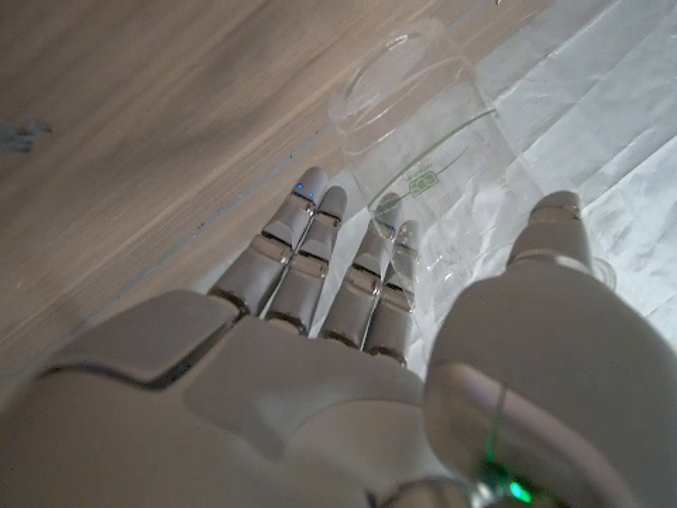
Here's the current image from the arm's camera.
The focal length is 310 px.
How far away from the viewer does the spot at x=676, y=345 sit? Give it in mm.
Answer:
573
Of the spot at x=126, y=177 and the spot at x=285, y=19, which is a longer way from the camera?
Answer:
spot at x=126, y=177
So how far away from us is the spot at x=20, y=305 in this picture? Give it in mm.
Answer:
212
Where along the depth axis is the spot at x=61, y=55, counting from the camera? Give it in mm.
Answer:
96
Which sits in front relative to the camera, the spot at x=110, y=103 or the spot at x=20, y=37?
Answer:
spot at x=20, y=37
